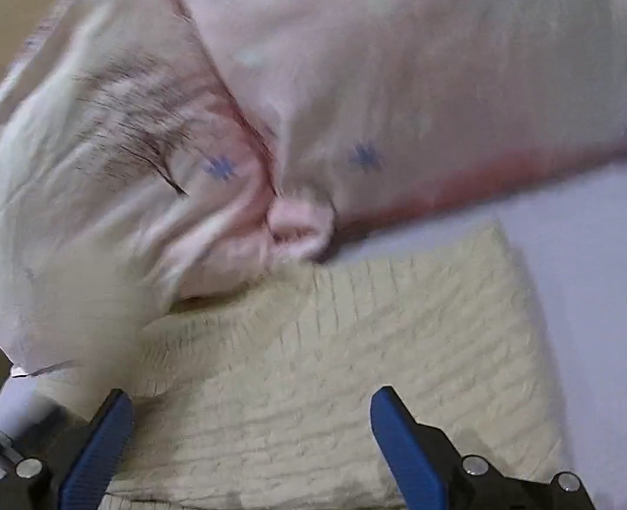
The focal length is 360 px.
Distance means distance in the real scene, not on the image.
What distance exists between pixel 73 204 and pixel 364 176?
0.263 metres

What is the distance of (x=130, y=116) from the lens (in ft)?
0.897

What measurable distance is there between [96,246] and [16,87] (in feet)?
0.673

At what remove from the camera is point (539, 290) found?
0.684 feet

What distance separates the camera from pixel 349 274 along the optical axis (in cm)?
28.0

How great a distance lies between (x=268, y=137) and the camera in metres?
0.290

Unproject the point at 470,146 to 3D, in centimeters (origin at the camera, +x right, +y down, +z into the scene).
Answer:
(12.0, -8.3, 24.7)

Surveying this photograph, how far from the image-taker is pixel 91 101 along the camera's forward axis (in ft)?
0.857

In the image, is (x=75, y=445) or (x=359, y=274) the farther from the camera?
(x=359, y=274)

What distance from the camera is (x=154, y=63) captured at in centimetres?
27.1

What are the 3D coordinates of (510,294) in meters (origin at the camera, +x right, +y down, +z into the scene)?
(0.124, 0.020, 0.201)

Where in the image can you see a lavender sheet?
(621, 281)

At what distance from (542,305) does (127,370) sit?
0.381 m

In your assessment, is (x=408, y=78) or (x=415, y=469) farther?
(x=408, y=78)

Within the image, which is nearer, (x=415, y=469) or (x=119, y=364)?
(x=415, y=469)

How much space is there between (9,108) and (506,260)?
468 millimetres

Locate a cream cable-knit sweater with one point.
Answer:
[314, 376]

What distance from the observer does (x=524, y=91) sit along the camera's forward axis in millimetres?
210

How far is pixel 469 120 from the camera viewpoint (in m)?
0.234
